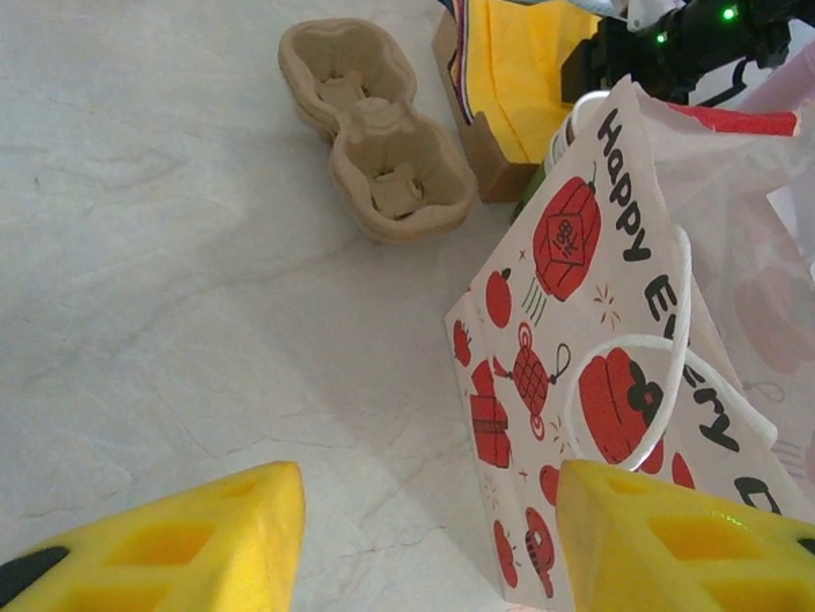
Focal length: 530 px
[request] how far the paper bag at (542, 328) from gripper fingers
[reply] 200 millimeters.
